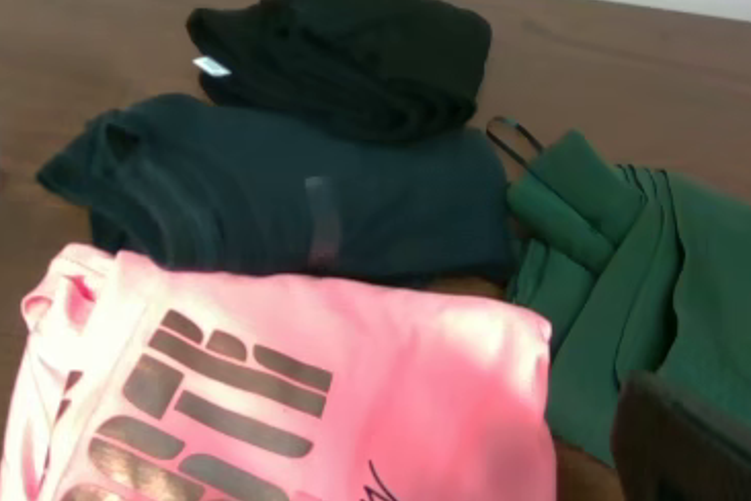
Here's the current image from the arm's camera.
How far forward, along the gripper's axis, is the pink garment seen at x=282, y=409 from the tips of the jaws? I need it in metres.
Around 0.089 m.
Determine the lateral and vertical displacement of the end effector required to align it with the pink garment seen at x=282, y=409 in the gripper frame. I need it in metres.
Left 0.001 m; down 0.083 m.
